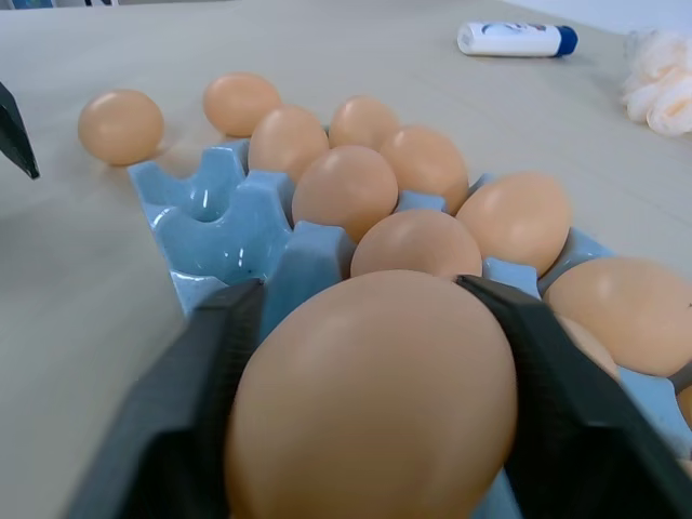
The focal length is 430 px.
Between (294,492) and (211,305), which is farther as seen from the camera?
(211,305)

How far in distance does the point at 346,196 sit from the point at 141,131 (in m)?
0.147

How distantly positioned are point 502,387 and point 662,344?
90 mm

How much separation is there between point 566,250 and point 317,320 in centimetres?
12.6

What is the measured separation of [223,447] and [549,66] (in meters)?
0.512

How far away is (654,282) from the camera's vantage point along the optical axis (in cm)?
13.0

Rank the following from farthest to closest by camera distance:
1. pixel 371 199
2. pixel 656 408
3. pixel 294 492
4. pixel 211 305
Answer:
1. pixel 371 199
2. pixel 656 408
3. pixel 211 305
4. pixel 294 492

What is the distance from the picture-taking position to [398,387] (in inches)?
2.41

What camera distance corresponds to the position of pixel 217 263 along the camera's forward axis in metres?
0.173

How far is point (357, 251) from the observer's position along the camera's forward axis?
14.3 centimetres

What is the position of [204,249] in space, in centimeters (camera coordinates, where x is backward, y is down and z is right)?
(-16.9, -0.3, -5.3)

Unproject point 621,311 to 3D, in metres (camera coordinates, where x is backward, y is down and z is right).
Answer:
(-0.126, 0.016, 0.084)

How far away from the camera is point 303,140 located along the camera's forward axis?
0.653ft

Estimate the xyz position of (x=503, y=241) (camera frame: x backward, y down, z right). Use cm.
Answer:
(-15.5, -0.6, 5.9)

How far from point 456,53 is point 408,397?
1.607ft

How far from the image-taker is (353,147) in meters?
0.174

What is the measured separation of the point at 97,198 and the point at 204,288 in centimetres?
13.4

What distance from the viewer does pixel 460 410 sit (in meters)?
0.061

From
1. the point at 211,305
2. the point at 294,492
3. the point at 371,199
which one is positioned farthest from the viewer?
the point at 371,199

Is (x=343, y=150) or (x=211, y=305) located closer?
(x=211, y=305)

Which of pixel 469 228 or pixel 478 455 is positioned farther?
pixel 469 228

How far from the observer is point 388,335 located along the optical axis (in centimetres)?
6.6

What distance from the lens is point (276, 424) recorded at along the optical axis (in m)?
0.061
